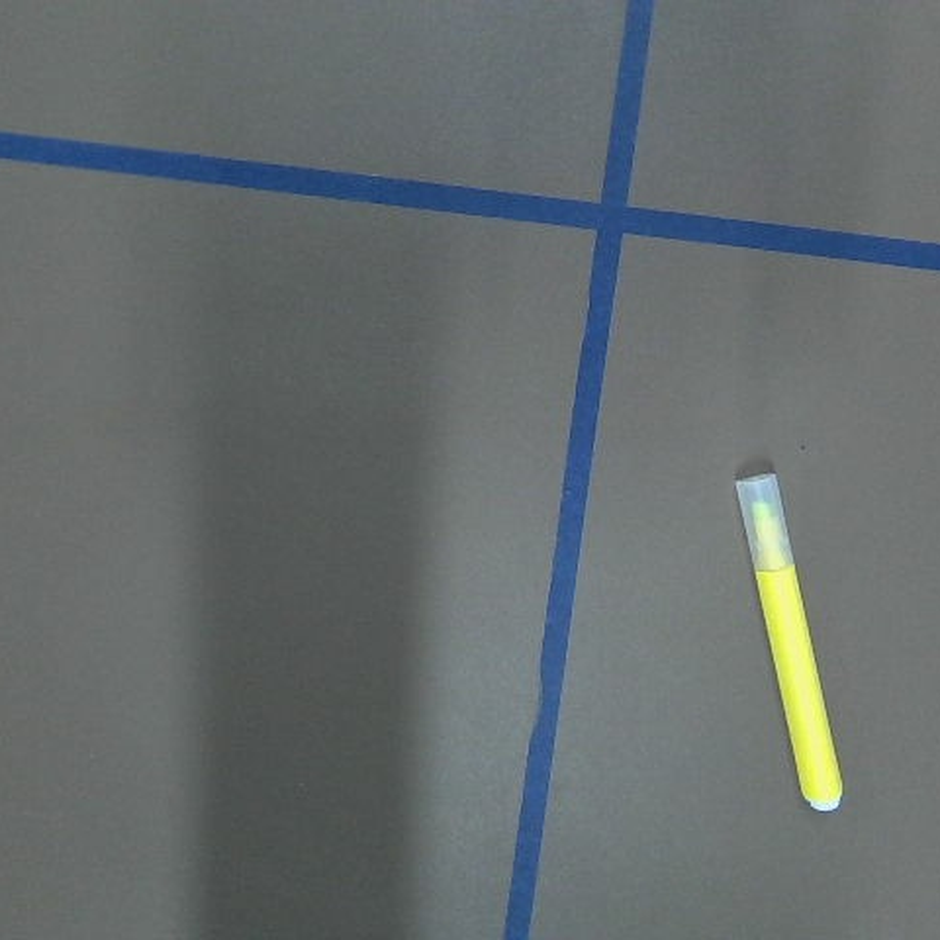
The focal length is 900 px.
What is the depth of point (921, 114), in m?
0.331
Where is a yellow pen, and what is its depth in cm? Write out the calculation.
Pixel: (790, 641)
Opposite edges: (753, 470), (826, 808)
Size in the image = √((826 − 753)² + (808 − 470)²) = 346 px
True size ≈ 13.4 cm
Distance = focal length × true size ÷ size in the image = 900 × 13.4 ÷ 346 = 34.9 cm
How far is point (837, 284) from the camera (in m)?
0.336
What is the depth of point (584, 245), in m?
0.335
